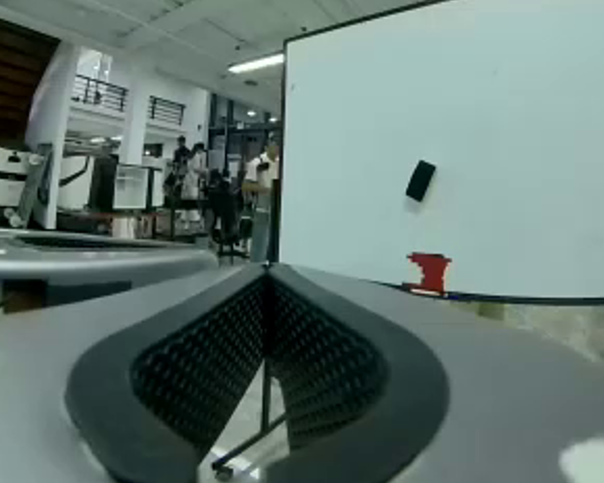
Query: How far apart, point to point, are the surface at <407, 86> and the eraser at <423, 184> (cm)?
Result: ~25.4 centimeters
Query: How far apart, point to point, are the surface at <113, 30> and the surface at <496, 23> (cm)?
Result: ~314.6 centimeters
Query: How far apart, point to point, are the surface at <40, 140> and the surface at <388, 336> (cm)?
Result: ~362.0 centimeters
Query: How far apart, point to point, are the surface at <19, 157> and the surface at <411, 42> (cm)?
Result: ~339.9 centimeters
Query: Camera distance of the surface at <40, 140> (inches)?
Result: I'd estimate 95.9 inches.
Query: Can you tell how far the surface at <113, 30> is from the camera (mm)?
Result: Somewhere near 2187 millimeters.
